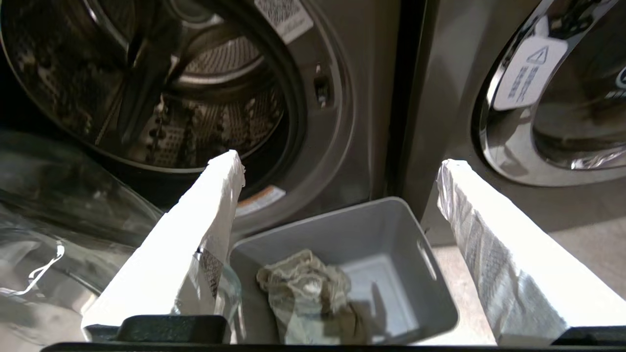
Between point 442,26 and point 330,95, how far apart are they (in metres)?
0.146

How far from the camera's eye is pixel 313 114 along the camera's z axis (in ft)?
1.457

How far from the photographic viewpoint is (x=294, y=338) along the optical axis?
0.710m

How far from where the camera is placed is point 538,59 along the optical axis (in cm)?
34.7

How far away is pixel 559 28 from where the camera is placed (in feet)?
1.047

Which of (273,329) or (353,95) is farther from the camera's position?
(273,329)

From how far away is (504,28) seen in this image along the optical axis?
0.319m

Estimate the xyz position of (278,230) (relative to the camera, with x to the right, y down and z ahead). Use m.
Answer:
(-0.071, 0.092, 0.611)

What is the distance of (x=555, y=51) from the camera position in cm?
33.9

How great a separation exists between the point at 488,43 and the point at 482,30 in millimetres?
18

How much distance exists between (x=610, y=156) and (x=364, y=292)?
1.836 ft

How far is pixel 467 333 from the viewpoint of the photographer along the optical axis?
2.385 ft

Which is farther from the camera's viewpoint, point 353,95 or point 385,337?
point 385,337

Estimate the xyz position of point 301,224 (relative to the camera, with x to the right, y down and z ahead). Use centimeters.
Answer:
(-2.6, 8.0, 61.4)

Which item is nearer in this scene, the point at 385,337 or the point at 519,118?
the point at 519,118

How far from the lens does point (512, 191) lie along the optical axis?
59.0 cm

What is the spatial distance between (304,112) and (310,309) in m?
0.474
